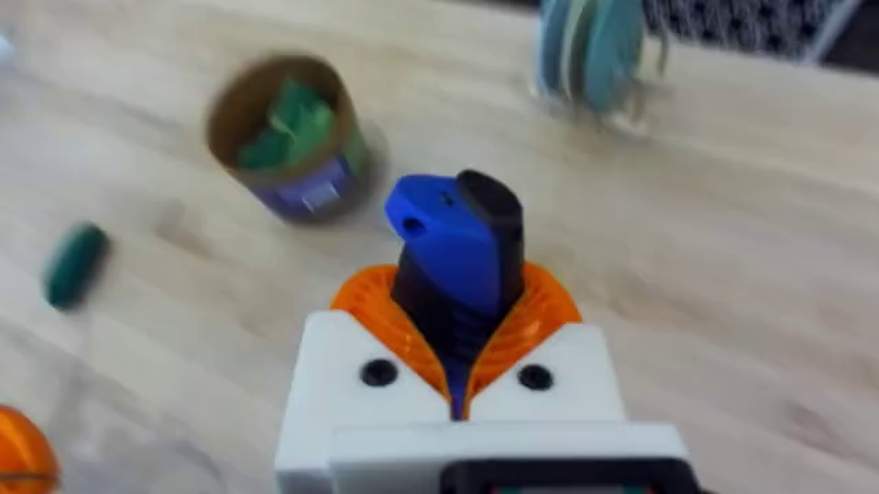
the dark green vegetable observed depth ... 51 centimeters
longest side of the dark green vegetable ... 9 centimeters
depth to the bucket ... 45 centimeters
the plate rack range from camera ... 50 centimeters
